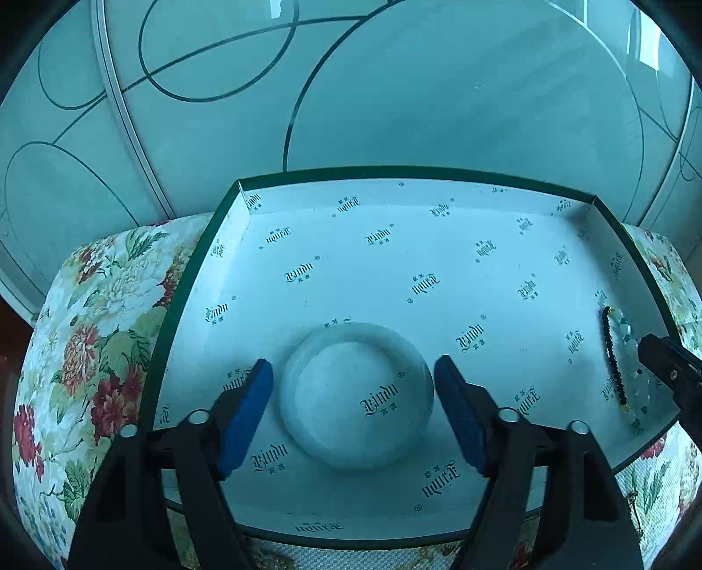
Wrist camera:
[request] Tell me the distance between the camera and pixel (439, 92). Answer in centimeters.
[reply] roughly 17.2 cm
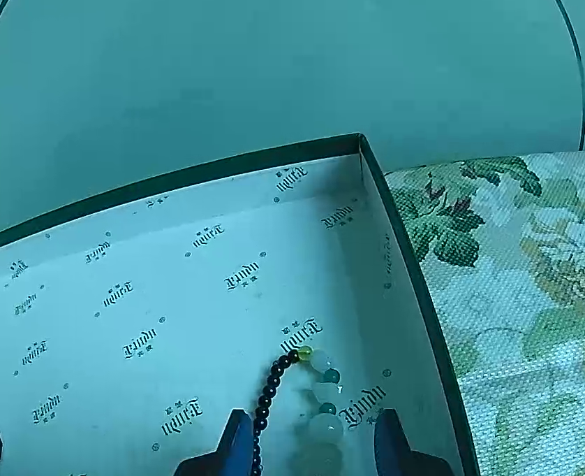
[request] Tell me the distance between the camera and pixel (482, 333). Answer in centimeters.
[reply] roughly 16.2 cm
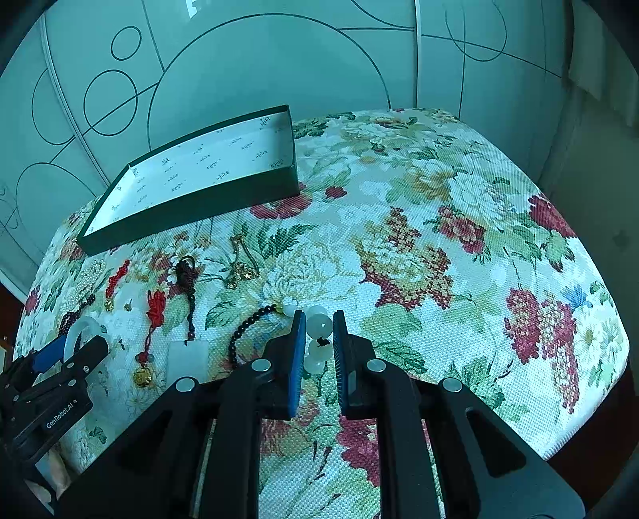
[request] Tell me the distance between the camera and pixel (306, 197). Answer in centimeters.
[reply] roughly 23.7 cm
